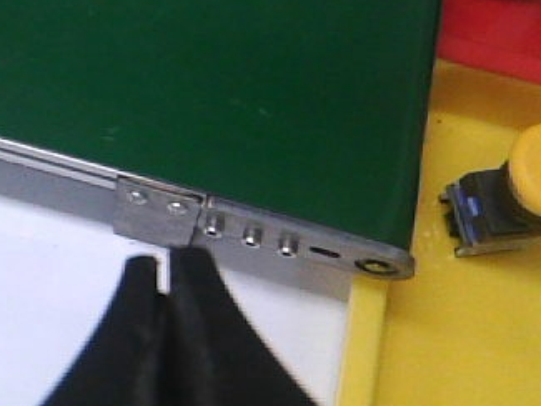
- left or right for the yellow tray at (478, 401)
a: right
b: left
- a
- I'd like the distance from the camera to the yellow tray.
a: 72.8 centimeters
b: 16.1 centimeters
c: 34.2 centimeters
- c
- Measure how far the yellow tray sits above or below the gripper's centerline in the wrist view.
a: up 16.9 centimeters
b: down 16.9 centimeters
- b
